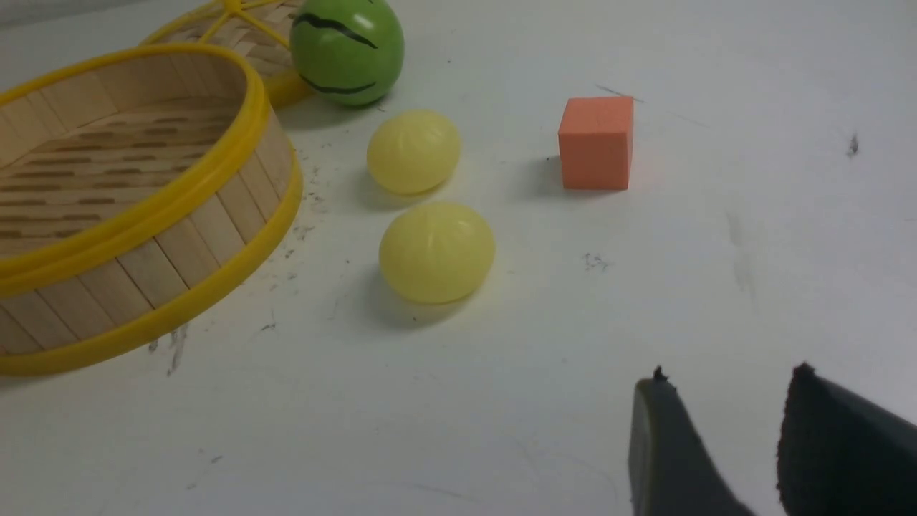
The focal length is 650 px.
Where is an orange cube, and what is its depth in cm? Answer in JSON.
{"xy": [597, 124], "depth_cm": 32.0}
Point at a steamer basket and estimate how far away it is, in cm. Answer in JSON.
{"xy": [151, 178], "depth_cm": 38.2}
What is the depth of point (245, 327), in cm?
32.0
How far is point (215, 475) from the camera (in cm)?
26.2
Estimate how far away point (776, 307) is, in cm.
26.6
